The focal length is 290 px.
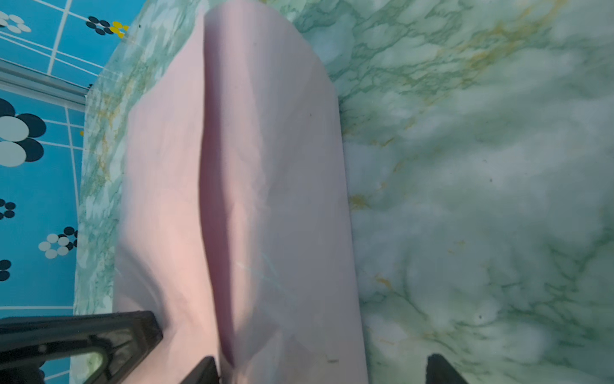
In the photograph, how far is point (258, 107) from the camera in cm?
10.7

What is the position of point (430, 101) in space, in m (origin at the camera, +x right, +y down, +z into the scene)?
(0.059, -0.040, 0.137)

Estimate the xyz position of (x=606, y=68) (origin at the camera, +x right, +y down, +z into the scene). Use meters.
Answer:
(0.104, -0.040, 0.096)

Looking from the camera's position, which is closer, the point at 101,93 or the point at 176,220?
the point at 176,220

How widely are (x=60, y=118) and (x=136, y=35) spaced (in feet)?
1.178

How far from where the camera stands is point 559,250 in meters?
0.097

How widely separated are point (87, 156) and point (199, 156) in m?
0.600

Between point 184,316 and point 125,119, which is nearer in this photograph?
point 184,316

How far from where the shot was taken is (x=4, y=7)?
49.1cm

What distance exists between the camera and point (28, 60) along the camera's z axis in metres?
0.591

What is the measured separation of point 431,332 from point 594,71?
11.2cm

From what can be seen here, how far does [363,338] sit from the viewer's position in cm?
14.4

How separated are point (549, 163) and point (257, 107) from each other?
0.110 meters

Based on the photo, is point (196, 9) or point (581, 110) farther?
point (196, 9)

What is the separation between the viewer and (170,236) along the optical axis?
0.406ft

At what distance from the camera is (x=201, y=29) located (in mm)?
122

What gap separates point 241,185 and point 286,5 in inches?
6.78

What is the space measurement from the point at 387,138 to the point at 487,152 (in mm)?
48

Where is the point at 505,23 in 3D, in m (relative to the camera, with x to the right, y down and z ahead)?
(0.083, -0.066, 0.119)

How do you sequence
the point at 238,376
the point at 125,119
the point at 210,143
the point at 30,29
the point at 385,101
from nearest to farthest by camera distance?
1. the point at 238,376
2. the point at 210,143
3. the point at 385,101
4. the point at 125,119
5. the point at 30,29

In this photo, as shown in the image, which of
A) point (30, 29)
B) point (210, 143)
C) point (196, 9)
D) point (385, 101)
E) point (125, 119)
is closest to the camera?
point (210, 143)

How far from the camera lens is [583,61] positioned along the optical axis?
0.100m

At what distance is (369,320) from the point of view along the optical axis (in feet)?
0.470
